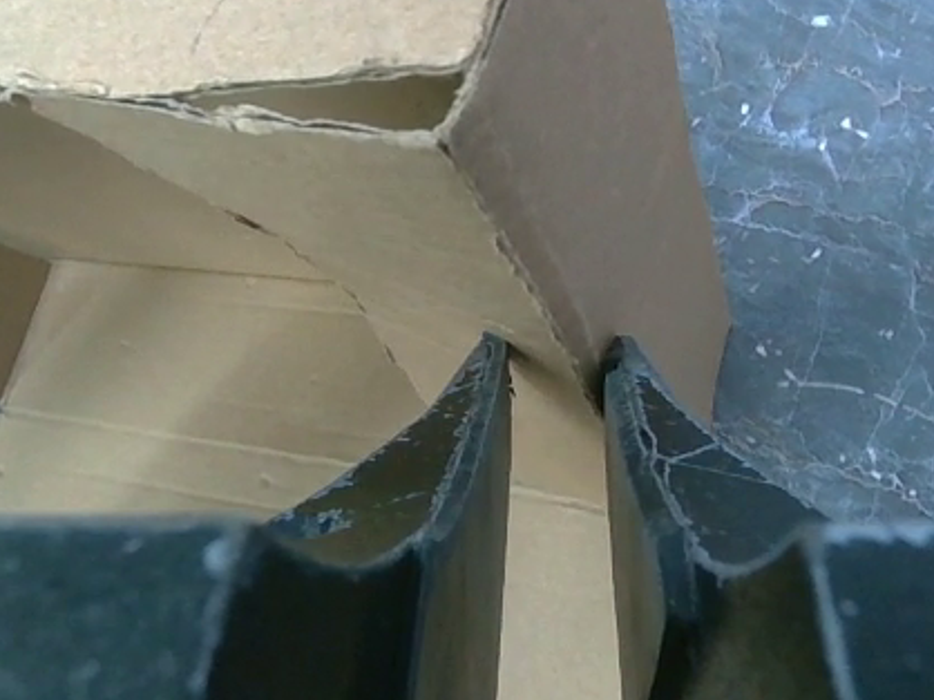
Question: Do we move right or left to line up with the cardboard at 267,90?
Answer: left

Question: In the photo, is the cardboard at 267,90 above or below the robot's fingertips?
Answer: above

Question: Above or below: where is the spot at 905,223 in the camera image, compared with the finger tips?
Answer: above

